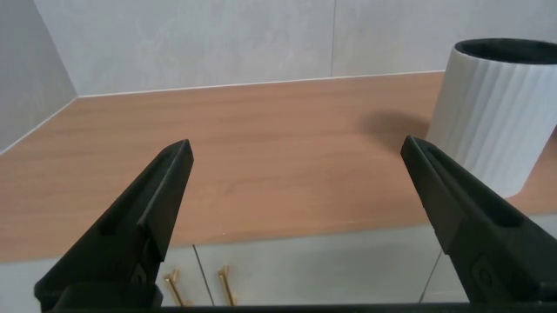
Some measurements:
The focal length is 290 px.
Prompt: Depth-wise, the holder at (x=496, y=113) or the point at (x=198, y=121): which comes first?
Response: the holder at (x=496, y=113)

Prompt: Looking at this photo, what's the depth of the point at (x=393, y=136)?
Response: ~0.571 metres

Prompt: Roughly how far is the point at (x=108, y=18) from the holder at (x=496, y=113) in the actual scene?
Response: ~0.869 metres

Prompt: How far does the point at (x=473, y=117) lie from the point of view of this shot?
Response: ~0.363 metres

